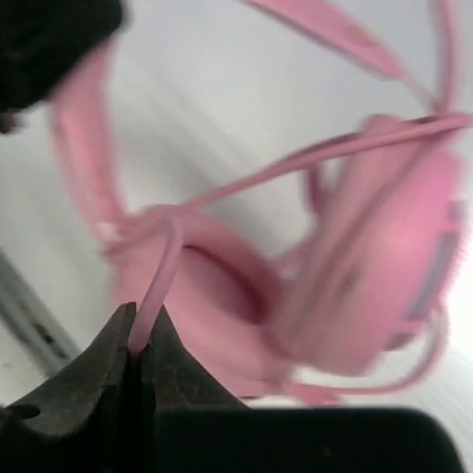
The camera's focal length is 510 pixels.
(1) Which is horizontally closer to the left edge of the image, the padded ear cup seen at (211, 316) or the headphones seen at (375, 261)?
A) the padded ear cup B) the headphones
Solution: A
(2) To widen the gap between the headphones seen at (375, 261) and the padded ear cup seen at (211, 316), which way in the picture should the headphones seen at (375, 261) be slid, right or left?
A) left B) right
Solution: B
